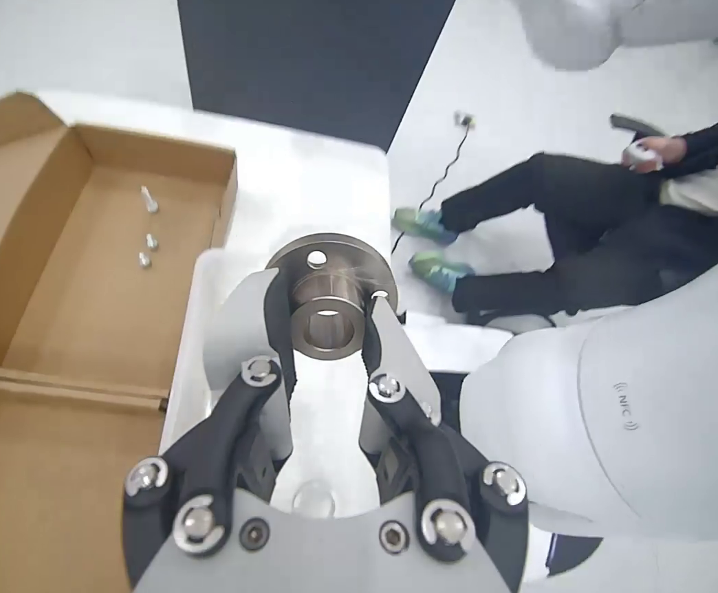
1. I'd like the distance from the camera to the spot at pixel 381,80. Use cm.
It's 105.2 centimeters away.
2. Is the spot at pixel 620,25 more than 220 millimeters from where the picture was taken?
yes
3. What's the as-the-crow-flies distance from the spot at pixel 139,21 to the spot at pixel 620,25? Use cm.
My estimate is 220.1 centimeters.
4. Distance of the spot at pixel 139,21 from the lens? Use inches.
Looks like 61.3 inches.
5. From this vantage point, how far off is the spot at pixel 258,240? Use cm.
I'd say 44.9 centimeters.
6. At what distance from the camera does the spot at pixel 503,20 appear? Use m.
It's roughly 2.646 meters from the lens.
